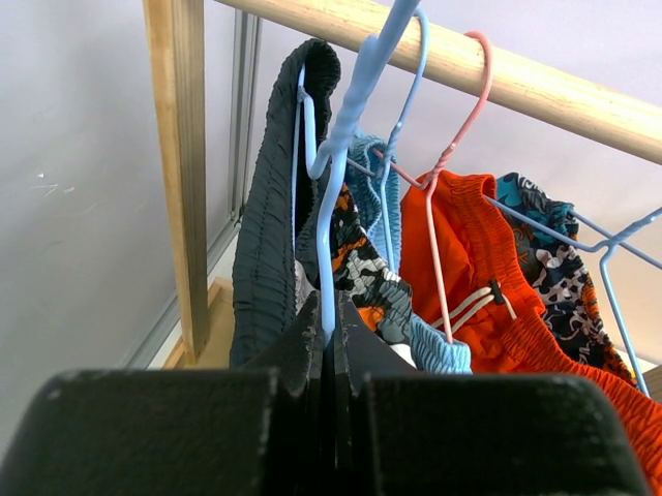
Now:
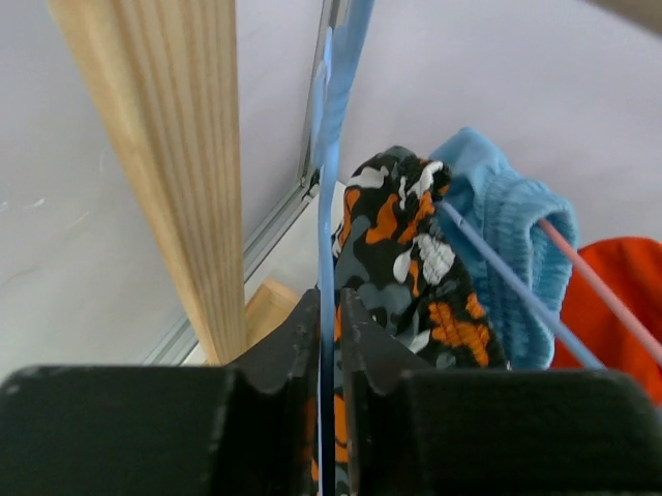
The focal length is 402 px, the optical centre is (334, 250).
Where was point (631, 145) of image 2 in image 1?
[446, 140]
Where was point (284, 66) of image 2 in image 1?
[213, 115]
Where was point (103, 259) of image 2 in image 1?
[99, 247]
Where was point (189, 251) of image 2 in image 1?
[185, 179]
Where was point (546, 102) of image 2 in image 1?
[390, 121]
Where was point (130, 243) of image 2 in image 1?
[116, 238]
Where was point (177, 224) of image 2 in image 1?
[182, 156]
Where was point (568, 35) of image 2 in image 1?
[390, 79]
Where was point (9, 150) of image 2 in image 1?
[63, 150]
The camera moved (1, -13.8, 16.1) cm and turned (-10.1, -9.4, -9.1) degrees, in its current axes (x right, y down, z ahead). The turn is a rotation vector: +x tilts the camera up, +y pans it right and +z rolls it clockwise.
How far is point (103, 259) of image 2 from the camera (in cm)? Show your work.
In image 1: (99, 247)
Lens distortion: small
Corrected for the turn = (99, 247) rotated by (10.1, 9.4, 9.1) degrees = (185, 148)
Disparity in y = 148 - 259 = -111 px
Pixels from centre = 148 - 250 = -102 px
Depth = (focal length * move down - pixels from centre * move ahead) / disparity = (402 * (-13.8) - (-102) * 16.1) / (-111) = (-5547.6 - (-1642.2)) / (-111) = -3905.4 / (-111) = 35.2 cm
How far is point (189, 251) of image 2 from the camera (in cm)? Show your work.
In image 1: (185, 179)
Lens distortion: small
Corrected for the turn = (185, 179) rotated by (10.1, 9.4, 9.1) degrees = (269, 90)
Disparity in y = 90 - 251 = -161 px
Pixels from centre = 90 - 250 = -160 px
Depth = (focal length * move down - pixels from centre * move ahead) / disparity = (402 * (-13.8) - (-160) * 16.1) / (-161) = (-5547.6 - (-2576)) / (-161) = -2971.6 / (-161) = 18.5 cm
